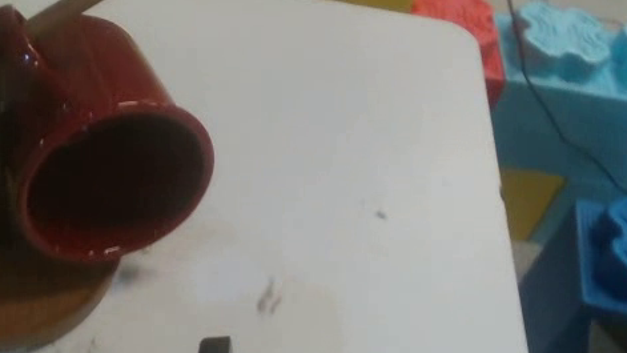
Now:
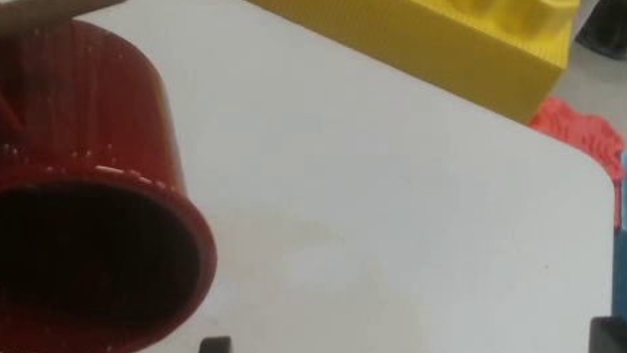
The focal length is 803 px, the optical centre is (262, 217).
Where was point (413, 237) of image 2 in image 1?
[337, 117]
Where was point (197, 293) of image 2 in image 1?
[204, 178]
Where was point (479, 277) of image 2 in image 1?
[392, 133]
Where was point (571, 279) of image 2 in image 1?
[459, 117]
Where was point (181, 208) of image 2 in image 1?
[184, 119]
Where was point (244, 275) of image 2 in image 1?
[223, 173]
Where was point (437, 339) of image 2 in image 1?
[372, 182]
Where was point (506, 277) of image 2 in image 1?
[411, 128]
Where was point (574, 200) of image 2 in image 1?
[449, 60]
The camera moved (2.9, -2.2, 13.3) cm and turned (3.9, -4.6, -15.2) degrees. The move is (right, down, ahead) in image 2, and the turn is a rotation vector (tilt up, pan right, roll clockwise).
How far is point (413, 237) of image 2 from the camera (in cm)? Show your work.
Match in image 1: (337, 117)
Lens distortion: small
Corrected for the turn = (337, 117) rotated by (-3.9, 4.6, 15.2) degrees = (418, 202)
Shift in y = 202 - 237 = -35 px
Pixels from centre = 202 - 217 = -15 px
Depth = (focal length * move down - pixels from centre * move ahead) / shift = (803 * (-2.2) - (-15) * 13.3) / (-35) = (-1766.6 - (-199.5)) / (-35) = -1567.1 / (-35) = 44.8 cm
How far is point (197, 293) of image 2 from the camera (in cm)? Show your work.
Match in image 1: (204, 178)
Lens distortion: small
Corrected for the turn = (204, 178) rotated by (-3.9, 4.6, 15.2) degrees = (273, 227)
Shift in x = 273 - 197 = 76 px
Pixels from centre = 273 - 262 = 11 px
Depth = (focal length * move right - pixels from centre * move ahead) / shift = (803 * 2.9 - 11 * 13.3) / 76 = (2328.7 - 146.3) / 76 = 2182.4 / 76 = 28.7 cm
